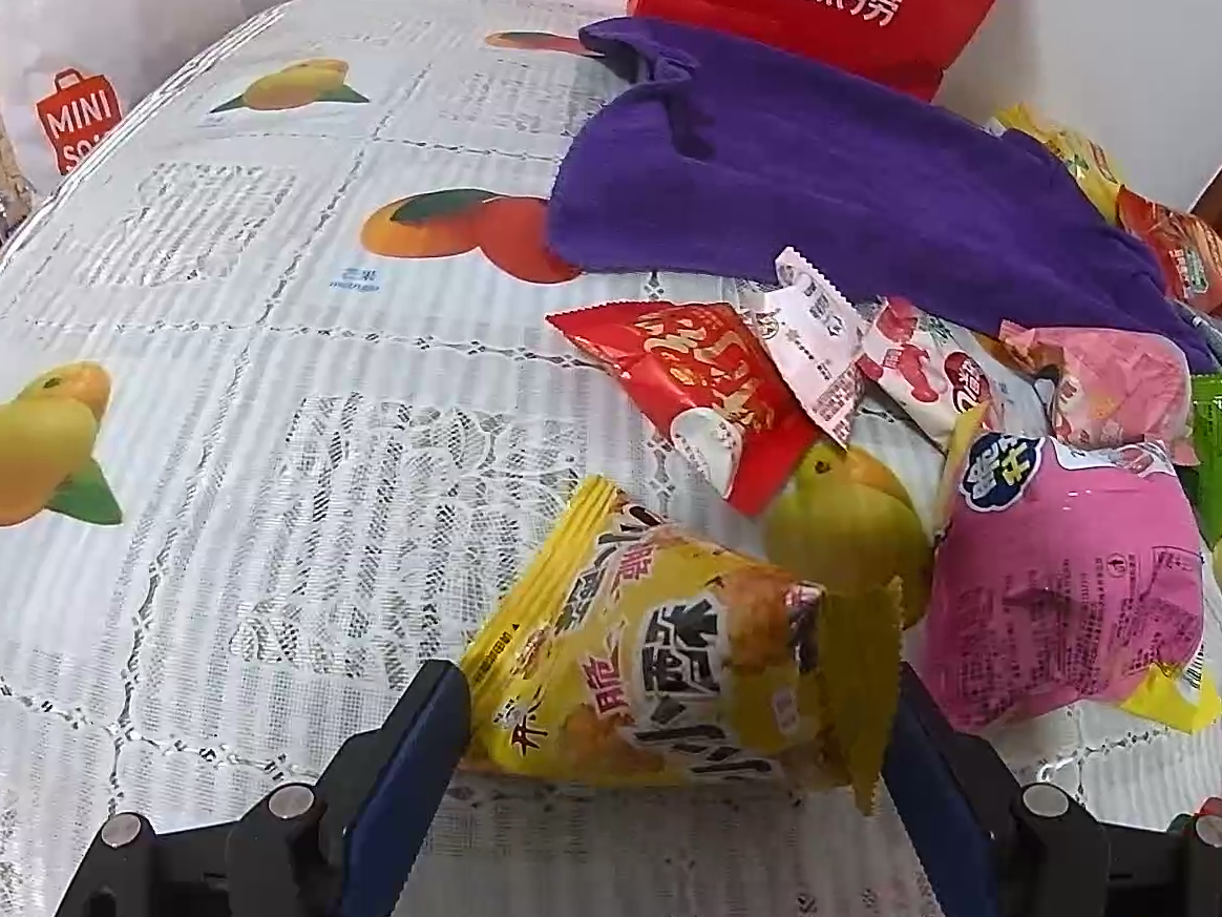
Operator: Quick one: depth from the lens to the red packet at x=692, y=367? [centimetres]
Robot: 17 centimetres
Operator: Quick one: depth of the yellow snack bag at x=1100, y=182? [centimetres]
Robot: 42 centimetres
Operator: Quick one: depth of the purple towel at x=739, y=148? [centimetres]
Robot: 29 centimetres
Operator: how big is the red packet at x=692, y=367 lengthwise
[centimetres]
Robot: 7 centimetres
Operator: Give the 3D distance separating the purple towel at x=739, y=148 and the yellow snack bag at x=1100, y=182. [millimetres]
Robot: 377 millimetres
